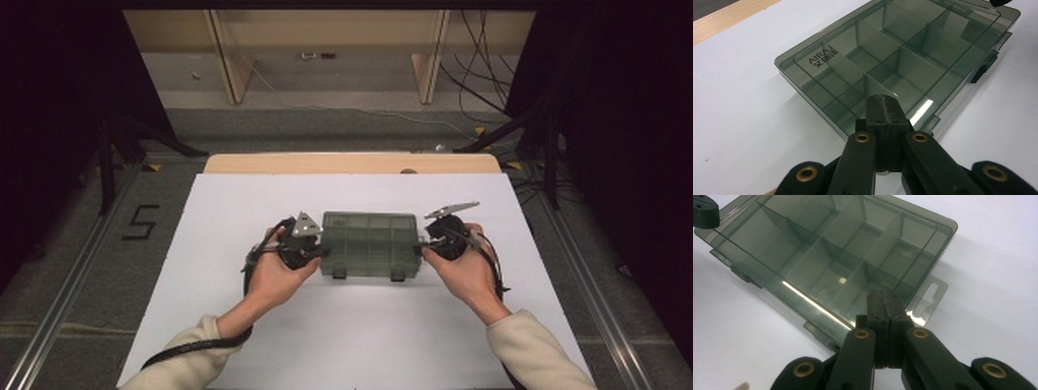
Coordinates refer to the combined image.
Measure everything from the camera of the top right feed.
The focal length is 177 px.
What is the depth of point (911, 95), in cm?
18.9
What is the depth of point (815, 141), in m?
0.166
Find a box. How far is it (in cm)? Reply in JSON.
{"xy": [888, 53], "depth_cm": 19.3}
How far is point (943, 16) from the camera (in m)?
0.208
